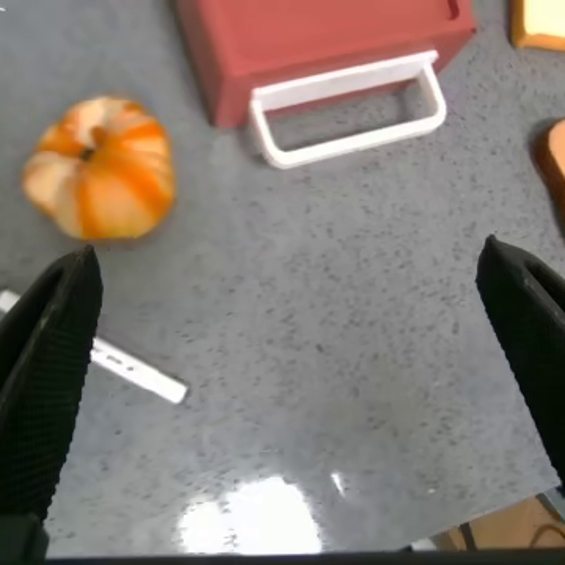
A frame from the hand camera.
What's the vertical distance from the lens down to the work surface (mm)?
It's 374 mm up.
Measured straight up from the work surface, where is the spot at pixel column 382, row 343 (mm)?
Its height is 0 mm.
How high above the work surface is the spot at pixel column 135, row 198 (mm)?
It's 44 mm up.
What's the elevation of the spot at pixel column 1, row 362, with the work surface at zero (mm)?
Its height is 282 mm.
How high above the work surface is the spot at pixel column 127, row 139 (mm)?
It's 44 mm up.
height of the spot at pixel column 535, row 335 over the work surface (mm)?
Its height is 288 mm.
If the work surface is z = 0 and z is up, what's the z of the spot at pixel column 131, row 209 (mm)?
Its height is 40 mm.
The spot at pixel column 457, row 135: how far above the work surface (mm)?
Its height is 0 mm.
